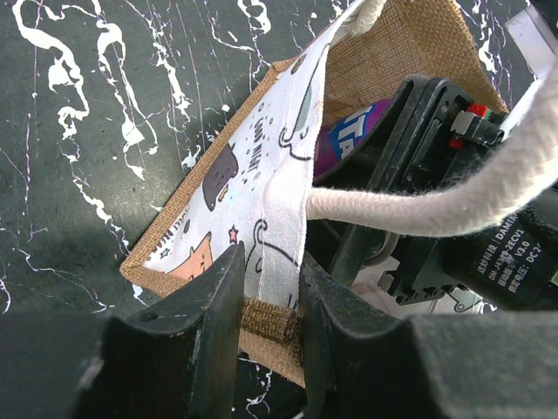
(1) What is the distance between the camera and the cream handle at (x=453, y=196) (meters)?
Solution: 0.081 m
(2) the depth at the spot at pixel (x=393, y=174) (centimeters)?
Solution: 14.1 cm
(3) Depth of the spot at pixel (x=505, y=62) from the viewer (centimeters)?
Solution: 44.7 cm
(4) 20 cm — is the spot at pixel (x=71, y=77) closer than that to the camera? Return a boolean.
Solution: false
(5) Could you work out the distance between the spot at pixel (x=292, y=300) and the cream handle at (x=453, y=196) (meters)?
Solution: 0.067 m
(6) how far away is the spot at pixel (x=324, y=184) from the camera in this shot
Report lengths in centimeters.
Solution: 18.7 cm
